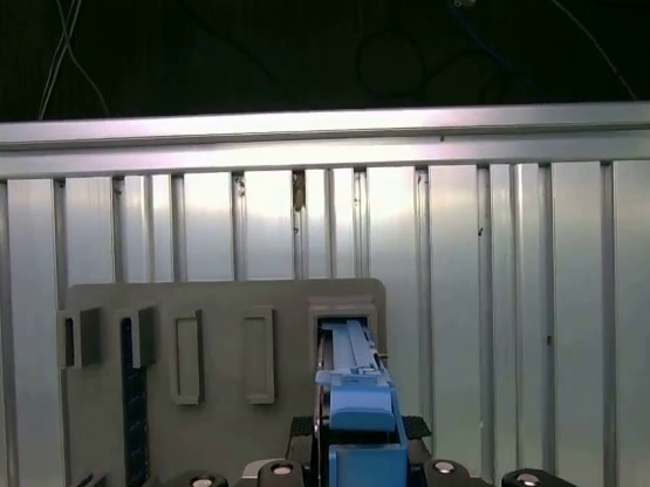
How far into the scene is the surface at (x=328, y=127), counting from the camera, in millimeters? about 303 mm
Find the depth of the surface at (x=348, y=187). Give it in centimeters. about 30.4 cm
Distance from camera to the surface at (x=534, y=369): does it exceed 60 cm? no
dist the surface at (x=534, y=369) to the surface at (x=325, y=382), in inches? about 8.0 in
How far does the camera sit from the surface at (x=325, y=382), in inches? about 6.0 in
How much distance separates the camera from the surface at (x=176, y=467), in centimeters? about 29.4 cm
